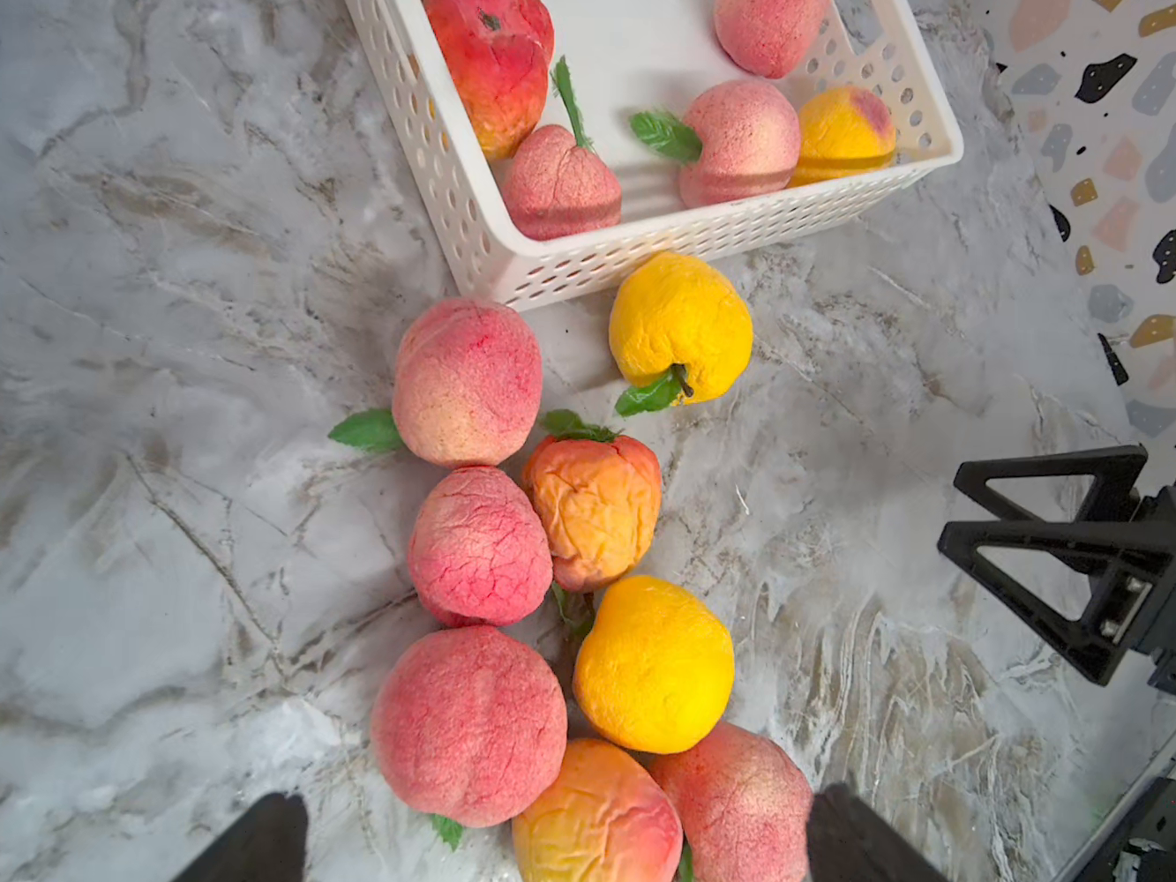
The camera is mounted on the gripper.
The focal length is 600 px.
<question>Determine the 3D coordinates of the speckled pink peach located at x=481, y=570 in the camera frame, defined as x right, y up, z backward, and express them in cm.</question>
<answer>(-2.8, -3.0, -22.2)</answer>
